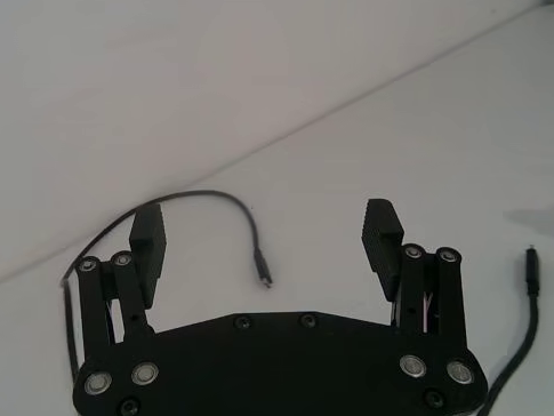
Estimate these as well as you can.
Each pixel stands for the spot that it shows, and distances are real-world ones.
The segment joining the spot at pixel (399, 46) and the spot at pixel (222, 81) has a length of 12.3 in.
Between the spot at pixel (399, 46) and the spot at pixel (284, 167), the greater distance from the camera belongs to the spot at pixel (399, 46).
Looking at the spot at pixel (364, 153) and the spot at pixel (11, 198), the camera sits closer to the spot at pixel (11, 198).
The distance between the lens and the spot at pixel (222, 81) is 20.0 in.
Of the spot at pixel (434, 407) and the spot at pixel (310, 164), the camera is farther from the spot at pixel (310, 164).
